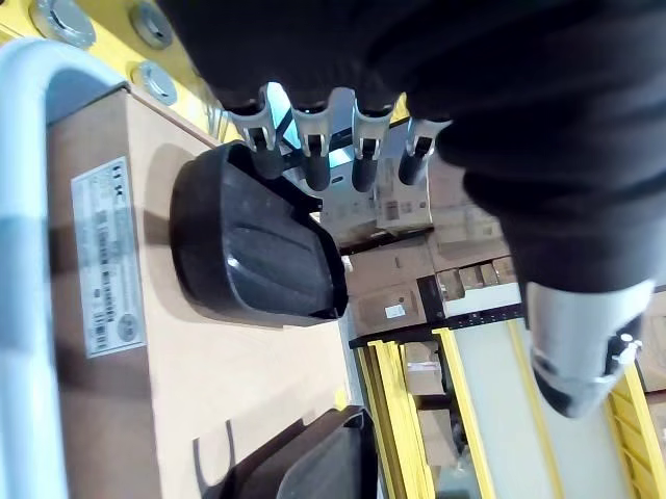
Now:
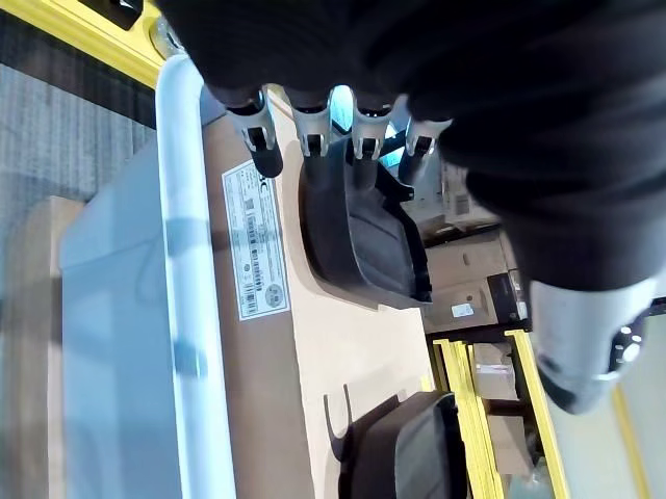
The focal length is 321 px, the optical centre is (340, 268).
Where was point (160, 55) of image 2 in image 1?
[42, 35]
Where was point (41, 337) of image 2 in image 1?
out of view
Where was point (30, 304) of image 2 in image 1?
out of view
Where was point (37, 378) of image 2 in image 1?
out of view
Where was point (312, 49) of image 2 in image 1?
on the gripper
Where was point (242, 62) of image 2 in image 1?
on the gripper
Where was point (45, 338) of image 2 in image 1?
out of view
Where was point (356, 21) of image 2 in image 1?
on the gripper
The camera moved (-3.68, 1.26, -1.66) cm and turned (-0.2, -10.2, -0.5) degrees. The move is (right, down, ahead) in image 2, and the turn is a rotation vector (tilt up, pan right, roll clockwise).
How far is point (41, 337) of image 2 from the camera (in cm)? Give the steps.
Match in image 1: out of view, so can't triangulate
Depth ≈ 44.4 cm
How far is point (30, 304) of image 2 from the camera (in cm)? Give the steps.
Match in image 1: out of view, so can't triangulate
Depth ≈ 44.8 cm
